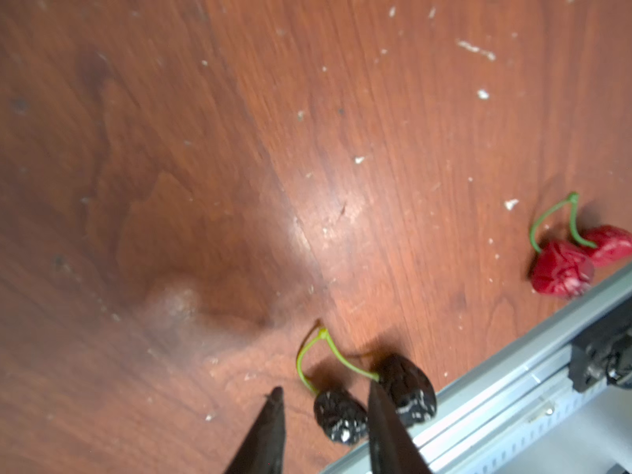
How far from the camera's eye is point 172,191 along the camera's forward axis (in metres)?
0.084

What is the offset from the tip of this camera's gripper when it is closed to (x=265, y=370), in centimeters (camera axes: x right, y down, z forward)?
(-2.6, 0.2, 2.7)

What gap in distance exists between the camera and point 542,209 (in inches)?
5.55

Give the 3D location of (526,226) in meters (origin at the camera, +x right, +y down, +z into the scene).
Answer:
(0.116, -0.005, 0.142)

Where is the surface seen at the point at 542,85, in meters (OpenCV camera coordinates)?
(0.099, -0.061, 0.113)

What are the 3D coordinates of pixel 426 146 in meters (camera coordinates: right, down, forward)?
(0.045, -0.034, 0.106)

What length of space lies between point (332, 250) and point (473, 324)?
4.43 inches

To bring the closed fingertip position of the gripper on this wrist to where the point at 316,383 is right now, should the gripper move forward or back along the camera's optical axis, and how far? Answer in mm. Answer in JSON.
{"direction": "forward", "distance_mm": 40}

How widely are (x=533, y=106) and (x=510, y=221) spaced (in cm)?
5.1

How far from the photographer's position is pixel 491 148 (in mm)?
116

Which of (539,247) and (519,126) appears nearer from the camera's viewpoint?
(519,126)

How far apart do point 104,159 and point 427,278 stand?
0.133 m

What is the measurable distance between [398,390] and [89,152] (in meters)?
0.146

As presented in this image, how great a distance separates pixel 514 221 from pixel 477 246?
25mm

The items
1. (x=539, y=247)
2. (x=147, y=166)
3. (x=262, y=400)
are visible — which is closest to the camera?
(x=147, y=166)

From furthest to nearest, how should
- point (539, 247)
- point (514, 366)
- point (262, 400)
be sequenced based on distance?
point (514, 366), point (539, 247), point (262, 400)

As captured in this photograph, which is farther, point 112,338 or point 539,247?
point 539,247

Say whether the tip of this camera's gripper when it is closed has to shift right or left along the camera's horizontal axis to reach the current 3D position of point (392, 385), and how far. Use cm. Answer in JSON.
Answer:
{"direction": "right", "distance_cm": 3.5}

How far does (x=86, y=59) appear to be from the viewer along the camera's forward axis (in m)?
0.069

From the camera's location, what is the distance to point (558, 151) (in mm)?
130

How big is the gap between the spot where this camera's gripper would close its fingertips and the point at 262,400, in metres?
0.047

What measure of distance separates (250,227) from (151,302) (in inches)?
1.62

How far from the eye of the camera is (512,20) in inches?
3.89

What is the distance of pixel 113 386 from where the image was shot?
10.0 cm

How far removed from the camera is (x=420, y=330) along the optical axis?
0.472ft

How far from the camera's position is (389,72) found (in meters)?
0.092

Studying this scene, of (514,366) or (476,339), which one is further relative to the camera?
(514,366)
